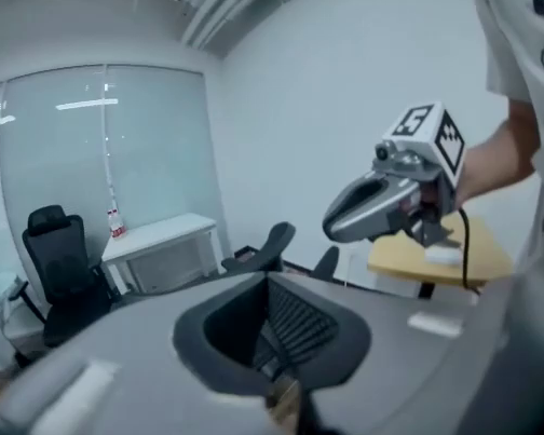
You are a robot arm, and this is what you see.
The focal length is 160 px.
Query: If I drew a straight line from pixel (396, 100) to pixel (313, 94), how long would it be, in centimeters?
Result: About 62 cm apart.
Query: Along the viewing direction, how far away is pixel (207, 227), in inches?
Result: About 47 in from the camera.
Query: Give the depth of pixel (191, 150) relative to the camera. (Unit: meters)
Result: 1.58 m.
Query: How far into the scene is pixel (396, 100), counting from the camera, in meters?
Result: The depth is 0.75 m.
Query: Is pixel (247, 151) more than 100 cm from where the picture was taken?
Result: Yes
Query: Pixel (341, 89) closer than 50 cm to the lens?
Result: No
